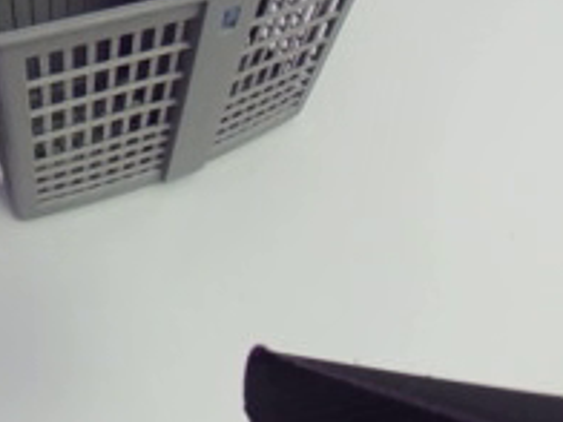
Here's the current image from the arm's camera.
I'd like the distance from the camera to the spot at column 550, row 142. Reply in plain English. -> It's 36.3 cm away.
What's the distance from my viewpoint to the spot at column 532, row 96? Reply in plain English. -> Maybe 37.7 cm.
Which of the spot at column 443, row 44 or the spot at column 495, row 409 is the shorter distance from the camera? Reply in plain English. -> The spot at column 495, row 409 is nearer.
